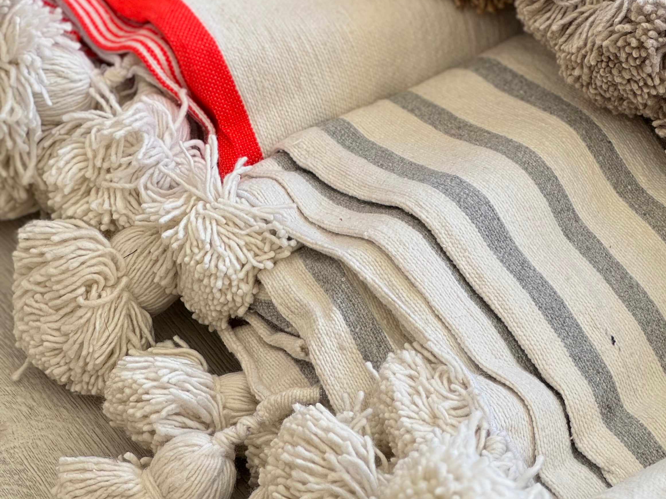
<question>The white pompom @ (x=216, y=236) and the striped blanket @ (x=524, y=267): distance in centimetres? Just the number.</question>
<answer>19.0</answer>
